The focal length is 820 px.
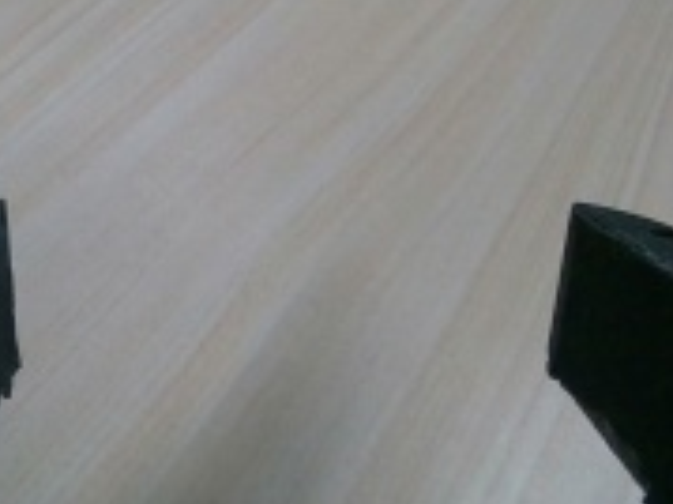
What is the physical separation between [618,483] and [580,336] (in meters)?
0.084

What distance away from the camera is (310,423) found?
160 mm

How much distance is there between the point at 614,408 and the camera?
0.097 m

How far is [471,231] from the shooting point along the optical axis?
199mm

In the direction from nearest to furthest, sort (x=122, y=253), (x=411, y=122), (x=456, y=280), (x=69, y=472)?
(x=69, y=472) < (x=122, y=253) < (x=456, y=280) < (x=411, y=122)

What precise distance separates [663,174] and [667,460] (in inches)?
6.16

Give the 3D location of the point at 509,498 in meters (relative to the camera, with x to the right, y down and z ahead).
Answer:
(0.032, 0.047, 0.164)

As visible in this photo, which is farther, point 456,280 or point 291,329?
point 456,280

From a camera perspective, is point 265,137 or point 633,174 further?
point 633,174

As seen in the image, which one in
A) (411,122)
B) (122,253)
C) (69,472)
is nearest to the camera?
(69,472)

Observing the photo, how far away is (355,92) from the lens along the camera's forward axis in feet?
0.698

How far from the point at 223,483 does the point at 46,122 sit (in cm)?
8.9

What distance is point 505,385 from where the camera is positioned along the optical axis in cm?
17.8

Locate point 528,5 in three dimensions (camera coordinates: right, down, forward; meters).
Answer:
(0.057, -0.075, 0.256)

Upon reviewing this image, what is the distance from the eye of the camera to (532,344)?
18.6 centimetres

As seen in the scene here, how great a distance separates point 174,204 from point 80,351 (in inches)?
1.59

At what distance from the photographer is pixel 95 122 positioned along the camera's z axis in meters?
0.181

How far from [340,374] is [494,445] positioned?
0.033 metres

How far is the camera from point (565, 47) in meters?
0.250

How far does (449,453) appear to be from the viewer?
16.6cm

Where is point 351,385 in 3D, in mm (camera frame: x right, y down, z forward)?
(2, 26, 167)

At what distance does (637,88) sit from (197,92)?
0.131 meters
